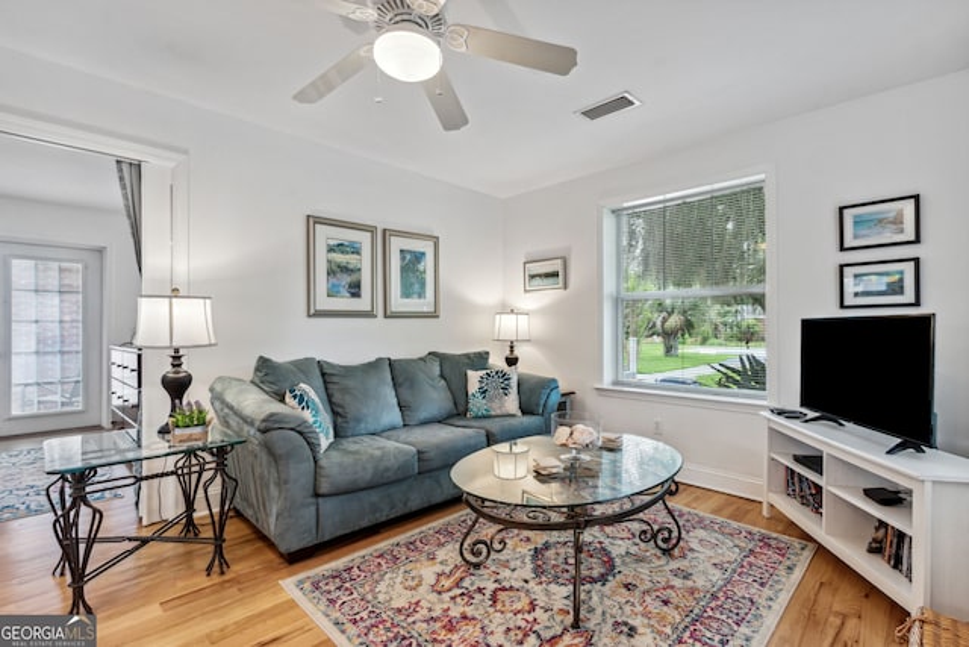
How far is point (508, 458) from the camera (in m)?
2.324
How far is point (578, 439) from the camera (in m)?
2.414
